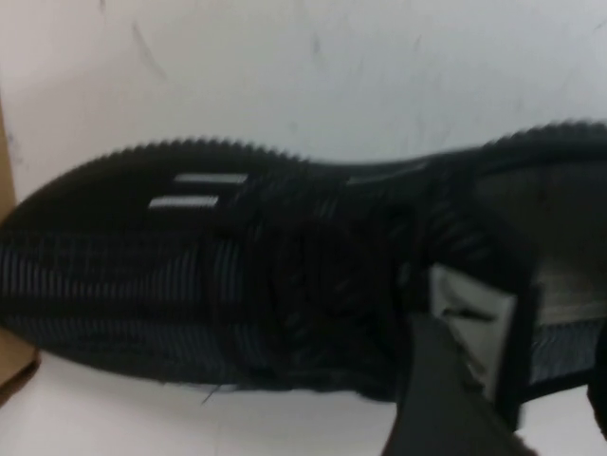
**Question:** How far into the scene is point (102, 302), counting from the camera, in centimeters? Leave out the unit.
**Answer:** 18.2

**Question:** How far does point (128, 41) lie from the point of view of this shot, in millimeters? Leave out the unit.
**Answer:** 226

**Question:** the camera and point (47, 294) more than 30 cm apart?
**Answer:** no

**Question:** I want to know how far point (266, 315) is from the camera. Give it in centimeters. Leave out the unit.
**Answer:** 16.3

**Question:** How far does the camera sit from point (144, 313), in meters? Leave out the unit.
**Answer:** 0.178

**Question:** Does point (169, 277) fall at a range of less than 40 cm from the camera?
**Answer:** yes

